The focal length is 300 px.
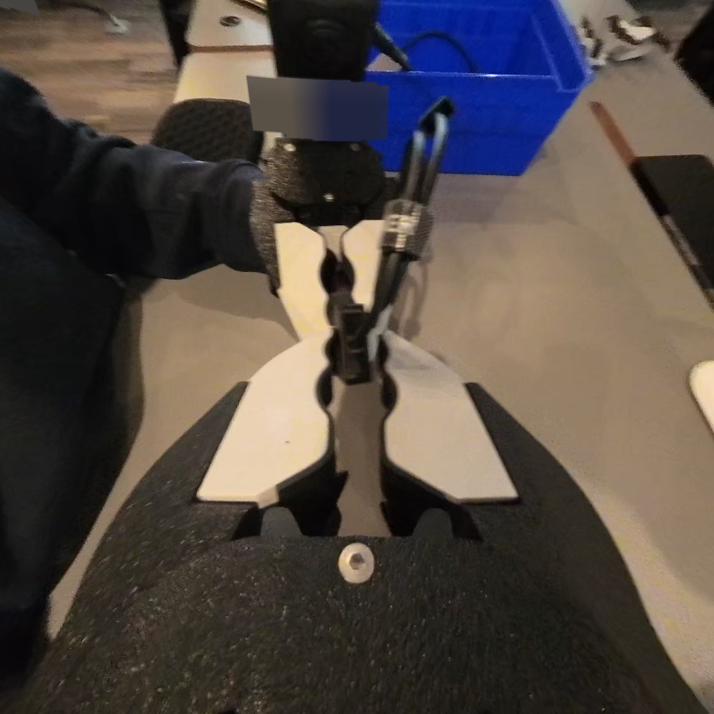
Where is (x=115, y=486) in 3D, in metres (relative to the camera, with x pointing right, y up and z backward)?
(-0.185, -0.099, -0.230)

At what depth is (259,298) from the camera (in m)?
0.296

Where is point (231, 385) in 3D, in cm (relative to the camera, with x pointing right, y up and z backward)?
(-10.9, -2.5, -26.2)

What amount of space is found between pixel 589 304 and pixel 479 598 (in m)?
0.343

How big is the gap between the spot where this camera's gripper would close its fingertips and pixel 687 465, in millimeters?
298

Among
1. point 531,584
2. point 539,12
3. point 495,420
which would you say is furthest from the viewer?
point 539,12

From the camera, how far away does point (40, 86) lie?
5.280 ft

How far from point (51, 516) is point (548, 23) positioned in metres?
0.641

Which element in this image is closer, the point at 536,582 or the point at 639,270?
the point at 536,582

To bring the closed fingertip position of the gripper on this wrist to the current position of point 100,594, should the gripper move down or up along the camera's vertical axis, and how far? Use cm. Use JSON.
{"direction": "down", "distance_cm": 4.8}

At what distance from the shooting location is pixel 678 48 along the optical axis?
1706 mm

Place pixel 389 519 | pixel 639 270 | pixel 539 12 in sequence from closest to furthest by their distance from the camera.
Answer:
pixel 389 519, pixel 639 270, pixel 539 12

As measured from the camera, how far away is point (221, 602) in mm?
44

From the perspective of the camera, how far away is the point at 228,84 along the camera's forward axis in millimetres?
429

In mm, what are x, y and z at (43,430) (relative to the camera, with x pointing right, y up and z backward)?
(-202, -47, -193)

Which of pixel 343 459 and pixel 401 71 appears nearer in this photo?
pixel 343 459

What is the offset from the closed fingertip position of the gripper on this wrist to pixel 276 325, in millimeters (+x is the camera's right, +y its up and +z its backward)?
(-76, 20, -142)

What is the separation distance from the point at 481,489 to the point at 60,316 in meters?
0.291

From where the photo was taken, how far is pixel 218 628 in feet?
0.136

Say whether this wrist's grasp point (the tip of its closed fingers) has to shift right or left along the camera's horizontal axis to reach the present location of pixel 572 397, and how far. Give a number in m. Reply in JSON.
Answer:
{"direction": "right", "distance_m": 0.188}

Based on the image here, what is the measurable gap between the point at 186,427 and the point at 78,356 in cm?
9.3

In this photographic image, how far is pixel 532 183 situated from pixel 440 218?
0.131 m

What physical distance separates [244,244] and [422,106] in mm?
220

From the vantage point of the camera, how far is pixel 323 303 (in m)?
0.163

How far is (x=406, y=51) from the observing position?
0.401m

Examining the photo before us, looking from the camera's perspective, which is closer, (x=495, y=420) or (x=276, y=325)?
(x=495, y=420)

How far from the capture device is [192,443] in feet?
0.242
